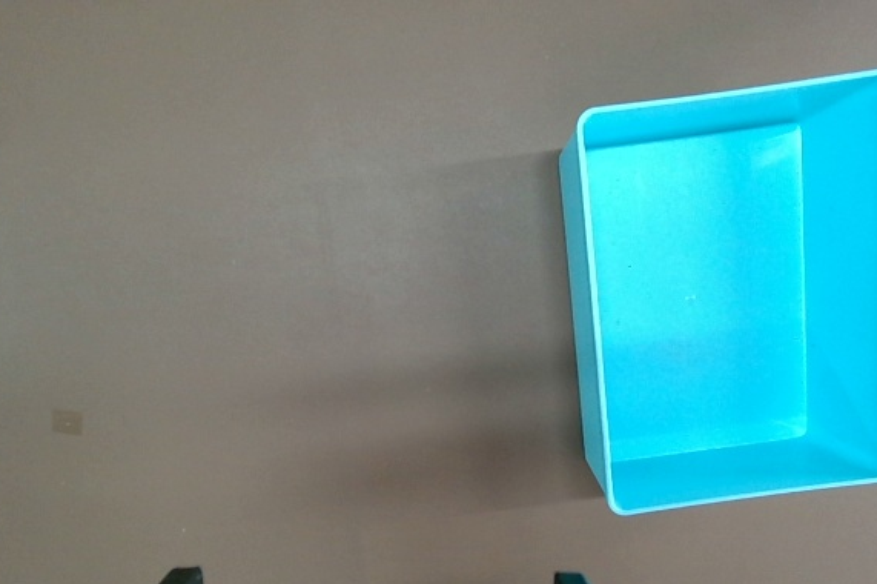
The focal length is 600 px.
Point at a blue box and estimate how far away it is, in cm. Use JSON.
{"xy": [731, 215], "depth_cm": 55.2}
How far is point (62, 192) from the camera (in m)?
0.536
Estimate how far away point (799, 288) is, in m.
0.564
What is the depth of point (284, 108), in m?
0.529
